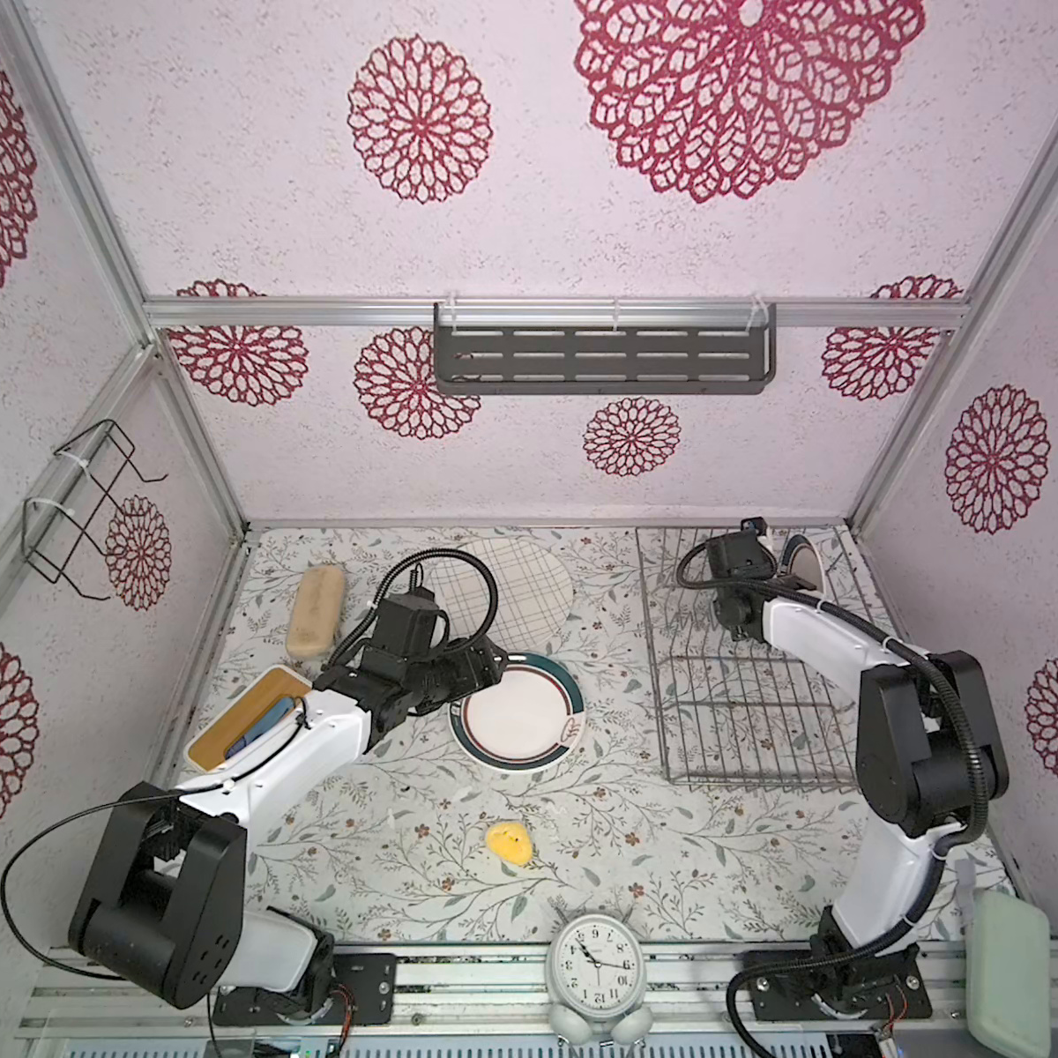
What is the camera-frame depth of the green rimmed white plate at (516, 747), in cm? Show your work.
Real size ≈ 15.5 cm
Edge pixels: (461, 747), (570, 747)
Size in pixels = 570 − 461 = 109 px
Focal length ≈ 660 px
Depth = focal length × real size ÷ size in pixels = 660 × 15.5 ÷ 109 = 93.9 cm
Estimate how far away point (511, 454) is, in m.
1.166
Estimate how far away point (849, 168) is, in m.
0.819
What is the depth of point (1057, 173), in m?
0.797
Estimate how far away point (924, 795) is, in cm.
51.4
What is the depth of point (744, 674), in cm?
102.3
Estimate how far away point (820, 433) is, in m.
1.142
